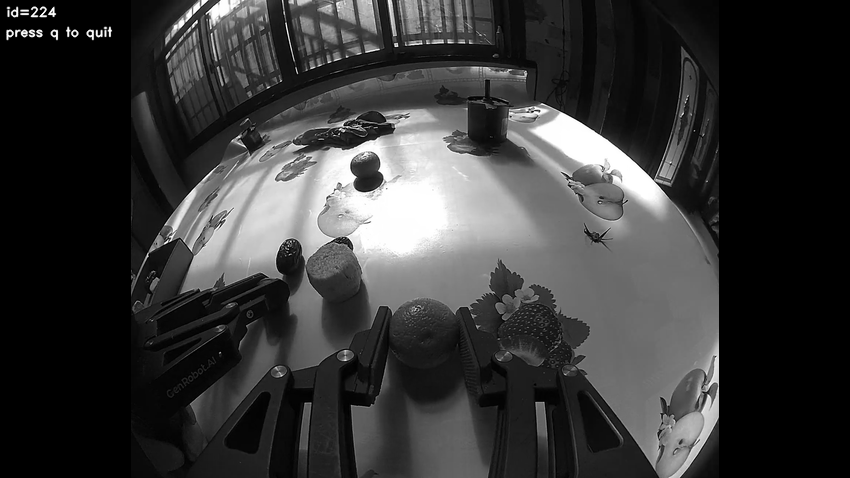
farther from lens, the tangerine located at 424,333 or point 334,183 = point 334,183
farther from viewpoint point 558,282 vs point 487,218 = point 487,218
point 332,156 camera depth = 29 cm
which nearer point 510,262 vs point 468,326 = point 468,326
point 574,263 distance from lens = 14 cm
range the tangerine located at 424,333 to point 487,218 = 11 cm
